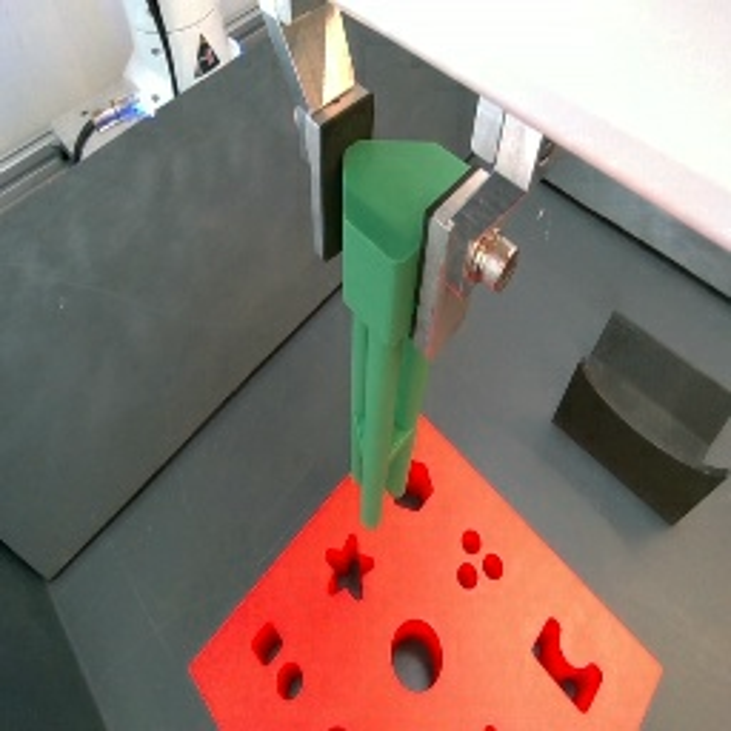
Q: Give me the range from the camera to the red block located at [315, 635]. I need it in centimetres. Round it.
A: About 31 cm
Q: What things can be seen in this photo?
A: A gripper, a green pronged piece, a red board with shaped holes, a dark block with a curved cutout, grey panels and part of a white robot are in view.
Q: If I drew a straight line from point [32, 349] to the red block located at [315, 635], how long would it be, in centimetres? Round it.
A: About 26 cm
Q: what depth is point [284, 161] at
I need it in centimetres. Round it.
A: About 45 cm
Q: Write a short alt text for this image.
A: A robot gripper holds a green peg above a red shape-sorting board.
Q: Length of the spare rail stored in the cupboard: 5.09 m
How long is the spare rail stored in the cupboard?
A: The spare rail is 5.09 m long.
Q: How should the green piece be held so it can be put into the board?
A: By its thick top, prongs pointing down.
